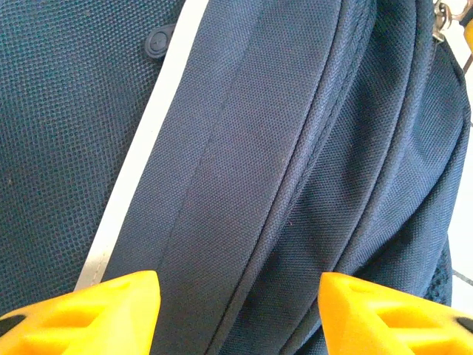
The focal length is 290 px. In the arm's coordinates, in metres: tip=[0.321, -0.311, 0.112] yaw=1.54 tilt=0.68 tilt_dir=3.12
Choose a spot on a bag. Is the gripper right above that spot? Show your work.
Bag: pixel (350, 131)
Going straight down, the gripper lands at: (239, 282)
Error right in the picture ≈ 0.040 m
Error up in the picture ≈ 0.052 m
Picture right, in the arm's axes = (cos(yaw), sin(yaw)) = (cos(1.54), sin(1.54)) = (0.031, 1.000)
Picture up, in the arm's axes = (-sin(yaw), cos(yaw)) = (-1.000, 0.031)
Move = error right · picture right + error up · picture up = 0.040 · (0.031, 1.000) + 0.052 · (-1.000, 0.031) = (-0.051, 0.042) m
Goal = tip + move = (0.321, -0.311) + (-0.051, 0.042) = (0.270, -0.269) m
Distance to move = √((-0.051)² + 0.042²) = 0.066 m
Lined up (within 0.02 m)? 0.066 ≥ 0.02, so no
